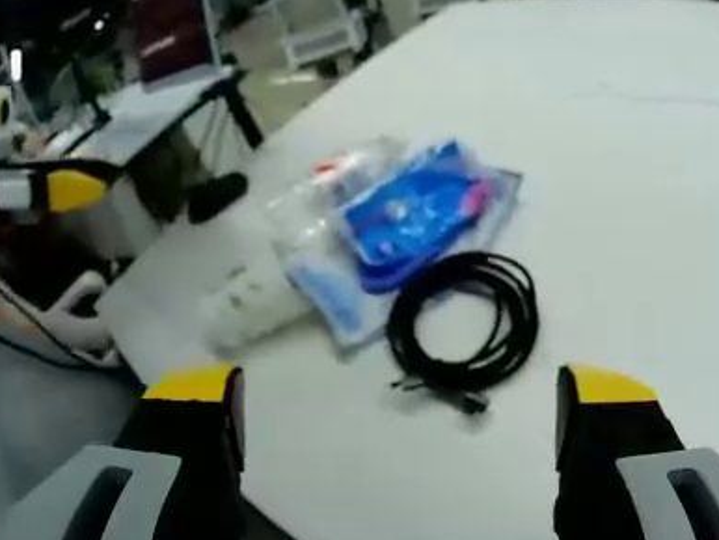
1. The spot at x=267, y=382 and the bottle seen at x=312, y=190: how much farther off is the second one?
3.3 in
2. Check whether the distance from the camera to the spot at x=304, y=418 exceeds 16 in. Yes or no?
No
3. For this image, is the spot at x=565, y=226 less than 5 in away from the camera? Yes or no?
No
